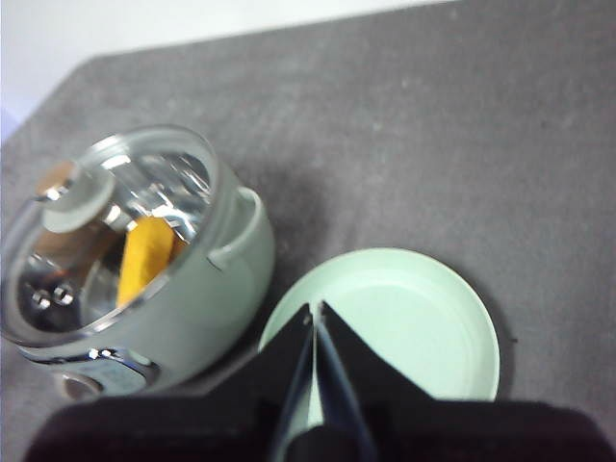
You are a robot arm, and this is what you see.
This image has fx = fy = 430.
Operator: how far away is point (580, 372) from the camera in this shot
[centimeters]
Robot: 32
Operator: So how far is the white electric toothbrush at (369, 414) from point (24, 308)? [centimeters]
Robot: No white electric toothbrush in this image.
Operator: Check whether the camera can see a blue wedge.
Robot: No.
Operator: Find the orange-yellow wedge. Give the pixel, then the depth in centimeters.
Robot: (147, 254), 43 centimeters
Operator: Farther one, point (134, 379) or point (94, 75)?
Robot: point (94, 75)
